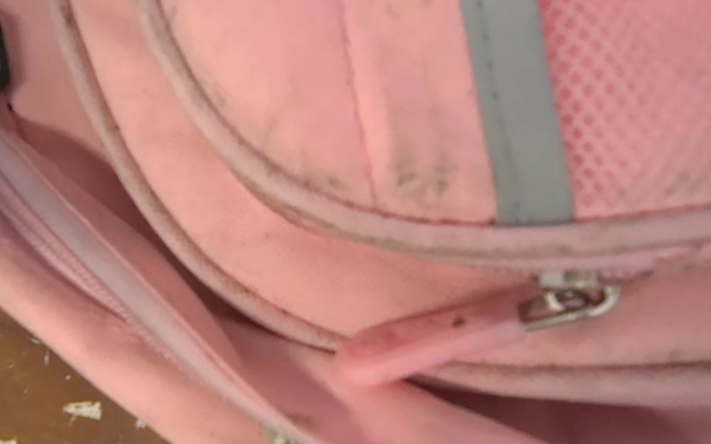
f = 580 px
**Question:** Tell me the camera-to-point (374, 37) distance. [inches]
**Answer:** 3.6 in

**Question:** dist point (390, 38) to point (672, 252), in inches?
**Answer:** 1.9 in

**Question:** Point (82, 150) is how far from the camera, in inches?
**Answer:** 5.1 in

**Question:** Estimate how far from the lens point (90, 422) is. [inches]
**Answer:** 6.0 in

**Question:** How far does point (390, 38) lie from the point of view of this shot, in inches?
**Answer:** 3.5 in

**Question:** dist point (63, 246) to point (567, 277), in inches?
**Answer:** 4.0 in

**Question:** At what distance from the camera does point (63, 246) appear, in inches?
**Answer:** 4.8 in

